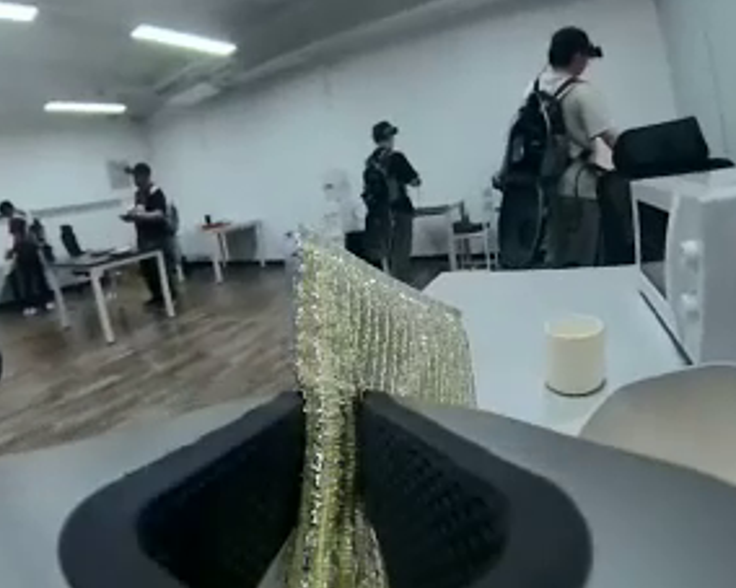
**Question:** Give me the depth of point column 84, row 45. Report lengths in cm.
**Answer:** Around 325.5cm

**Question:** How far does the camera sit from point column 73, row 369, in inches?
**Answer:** Around 97.2in

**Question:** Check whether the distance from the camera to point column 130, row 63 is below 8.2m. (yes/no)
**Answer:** Yes

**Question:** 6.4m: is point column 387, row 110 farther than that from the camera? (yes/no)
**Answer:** No

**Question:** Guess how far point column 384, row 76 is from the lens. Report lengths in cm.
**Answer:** Around 399.5cm

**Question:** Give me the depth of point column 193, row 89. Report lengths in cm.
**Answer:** Around 471.9cm

